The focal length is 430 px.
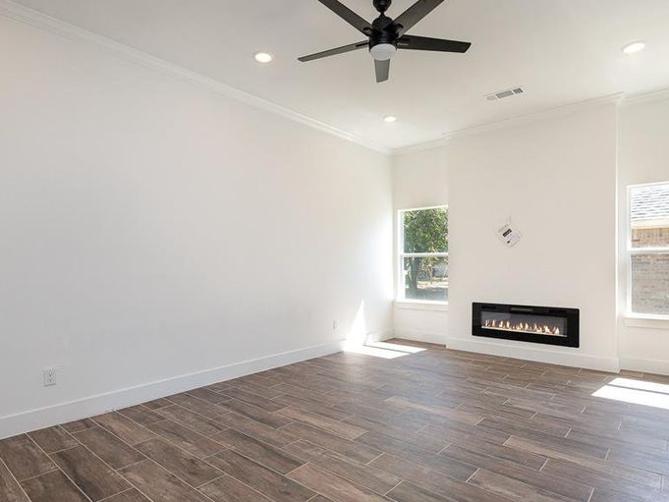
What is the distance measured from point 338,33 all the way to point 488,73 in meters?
1.55

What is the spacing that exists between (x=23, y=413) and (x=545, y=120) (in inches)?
226

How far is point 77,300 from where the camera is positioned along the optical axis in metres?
3.13

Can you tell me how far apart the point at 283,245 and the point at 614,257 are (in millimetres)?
3572

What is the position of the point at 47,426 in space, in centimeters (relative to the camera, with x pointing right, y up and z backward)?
(-202, -124, -290)

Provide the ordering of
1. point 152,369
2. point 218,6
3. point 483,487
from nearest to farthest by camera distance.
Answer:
point 483,487 → point 218,6 → point 152,369

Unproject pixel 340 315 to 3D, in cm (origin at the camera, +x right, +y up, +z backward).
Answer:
(7, -86, -561)

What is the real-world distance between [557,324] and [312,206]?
3170 mm

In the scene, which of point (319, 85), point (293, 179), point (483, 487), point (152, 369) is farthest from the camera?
point (293, 179)

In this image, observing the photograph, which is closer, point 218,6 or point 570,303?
point 218,6

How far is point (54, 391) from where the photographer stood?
9.76 feet

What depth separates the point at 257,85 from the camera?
4.24 m

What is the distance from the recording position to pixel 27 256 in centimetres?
289

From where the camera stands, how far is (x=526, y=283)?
5.19 meters

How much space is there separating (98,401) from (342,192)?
12.2 ft

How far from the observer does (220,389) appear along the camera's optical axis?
385cm

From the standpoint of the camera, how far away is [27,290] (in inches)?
114

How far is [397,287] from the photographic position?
6670 mm

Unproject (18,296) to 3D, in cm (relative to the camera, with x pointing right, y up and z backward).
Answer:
(-216, -31, -284)

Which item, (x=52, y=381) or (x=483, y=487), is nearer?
(x=483, y=487)

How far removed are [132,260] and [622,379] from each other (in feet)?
15.6

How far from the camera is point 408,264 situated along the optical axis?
21.7 feet

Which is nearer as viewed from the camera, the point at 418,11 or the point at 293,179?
the point at 418,11
